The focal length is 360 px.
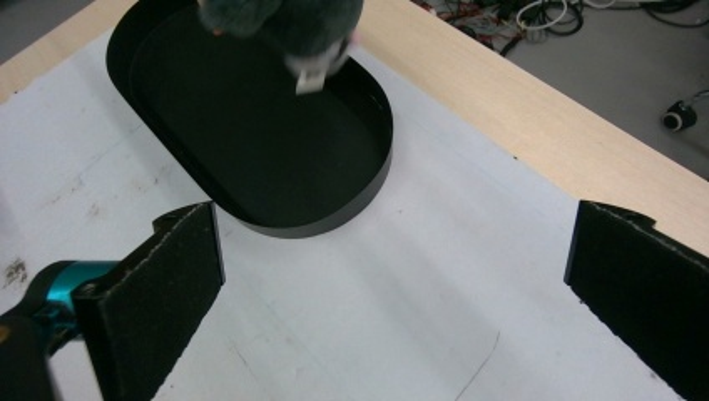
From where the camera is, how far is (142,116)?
12.23 inches

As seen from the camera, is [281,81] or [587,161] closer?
[587,161]

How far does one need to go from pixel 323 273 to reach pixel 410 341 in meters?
0.07

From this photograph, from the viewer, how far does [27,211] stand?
0.31 meters

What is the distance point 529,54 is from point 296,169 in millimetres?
1051

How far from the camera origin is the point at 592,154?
29.0 cm

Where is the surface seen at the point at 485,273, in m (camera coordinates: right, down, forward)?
(0.090, 0.050, 0.247)

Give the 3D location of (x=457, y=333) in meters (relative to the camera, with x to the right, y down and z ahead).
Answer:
(0.067, 0.087, 0.235)

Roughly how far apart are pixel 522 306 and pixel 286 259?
16.4 cm

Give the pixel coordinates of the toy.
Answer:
(285, 20)

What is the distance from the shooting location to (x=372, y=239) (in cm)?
26.4

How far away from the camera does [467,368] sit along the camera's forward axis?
0.23 meters

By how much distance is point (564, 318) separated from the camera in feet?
0.76

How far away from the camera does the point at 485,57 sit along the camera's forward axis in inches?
13.22

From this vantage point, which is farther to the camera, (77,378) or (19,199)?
(19,199)

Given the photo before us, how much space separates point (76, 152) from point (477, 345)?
36.8 cm

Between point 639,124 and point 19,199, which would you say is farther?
point 639,124

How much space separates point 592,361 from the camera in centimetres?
22.1
